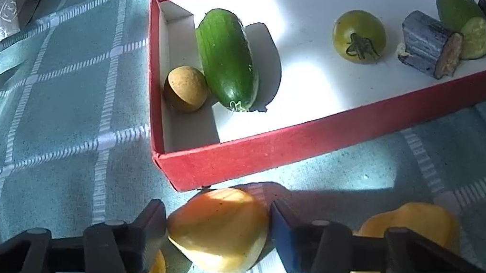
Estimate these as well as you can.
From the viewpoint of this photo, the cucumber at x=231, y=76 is 19.7 cm away.
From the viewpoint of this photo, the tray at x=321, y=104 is 20.1 cm away.
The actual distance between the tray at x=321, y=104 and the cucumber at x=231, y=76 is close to 5.5 cm.
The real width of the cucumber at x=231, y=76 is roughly 2.9 cm.
